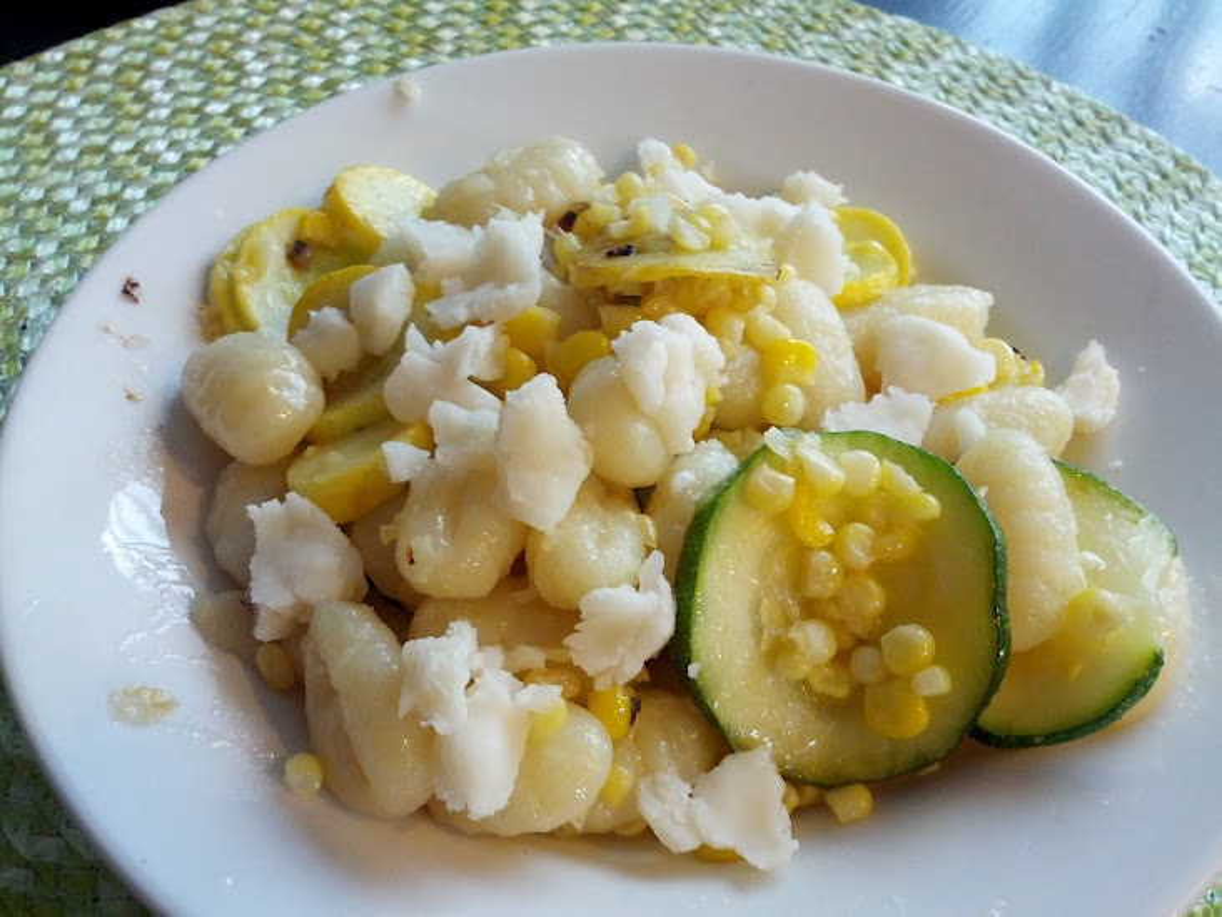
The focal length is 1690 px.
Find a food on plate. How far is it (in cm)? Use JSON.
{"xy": [650, 505], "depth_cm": 28.7}
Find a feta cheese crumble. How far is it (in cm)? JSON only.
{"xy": [469, 715], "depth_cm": 25.3}
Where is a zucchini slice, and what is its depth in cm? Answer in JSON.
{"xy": [788, 588], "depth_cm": 27.8}
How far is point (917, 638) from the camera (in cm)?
26.6
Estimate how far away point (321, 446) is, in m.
0.302
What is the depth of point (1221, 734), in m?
0.264
